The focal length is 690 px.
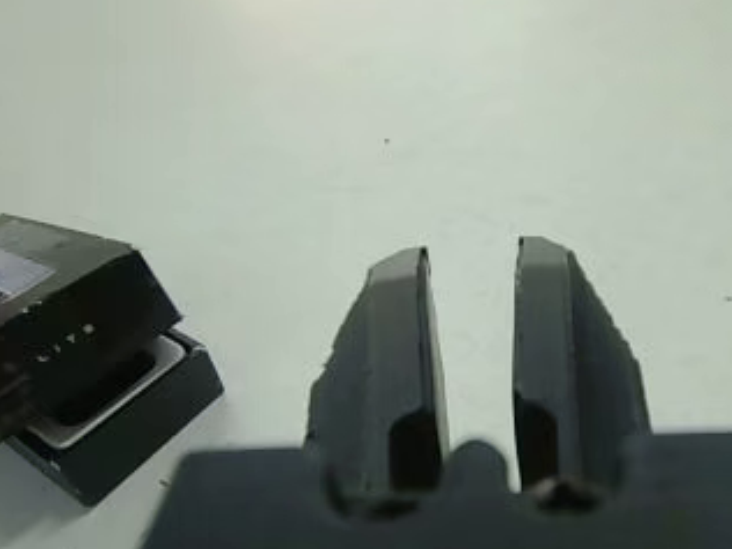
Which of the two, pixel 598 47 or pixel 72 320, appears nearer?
pixel 72 320

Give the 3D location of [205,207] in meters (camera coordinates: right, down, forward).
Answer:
(-0.060, -0.026, 0.279)

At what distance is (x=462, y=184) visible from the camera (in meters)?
0.262

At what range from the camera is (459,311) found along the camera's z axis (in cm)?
21.7

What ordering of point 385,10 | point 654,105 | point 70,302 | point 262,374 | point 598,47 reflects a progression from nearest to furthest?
point 70,302 → point 262,374 → point 654,105 → point 598,47 → point 385,10

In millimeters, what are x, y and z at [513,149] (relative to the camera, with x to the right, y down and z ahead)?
(59, -51, 274)

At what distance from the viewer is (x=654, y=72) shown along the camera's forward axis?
0.979 ft

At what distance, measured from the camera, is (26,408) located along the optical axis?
0.181 meters

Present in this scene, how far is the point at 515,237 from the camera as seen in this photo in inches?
9.29

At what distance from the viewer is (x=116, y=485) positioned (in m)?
0.193

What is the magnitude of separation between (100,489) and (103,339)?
0.039 m

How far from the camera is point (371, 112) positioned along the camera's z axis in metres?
0.311

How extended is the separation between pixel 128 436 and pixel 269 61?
227 millimetres

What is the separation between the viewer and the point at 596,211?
0.238m

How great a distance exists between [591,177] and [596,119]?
40 millimetres

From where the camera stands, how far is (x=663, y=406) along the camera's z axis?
17.6cm

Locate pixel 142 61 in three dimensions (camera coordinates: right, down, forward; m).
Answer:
(-0.112, -0.109, 0.382)

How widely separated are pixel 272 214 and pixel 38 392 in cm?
11.0

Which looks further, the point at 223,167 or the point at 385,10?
the point at 385,10

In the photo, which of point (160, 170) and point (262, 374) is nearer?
point (262, 374)

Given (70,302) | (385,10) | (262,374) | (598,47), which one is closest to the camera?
(70,302)

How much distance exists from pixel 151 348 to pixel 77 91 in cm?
21.0

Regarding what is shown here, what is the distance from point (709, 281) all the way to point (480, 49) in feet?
0.602
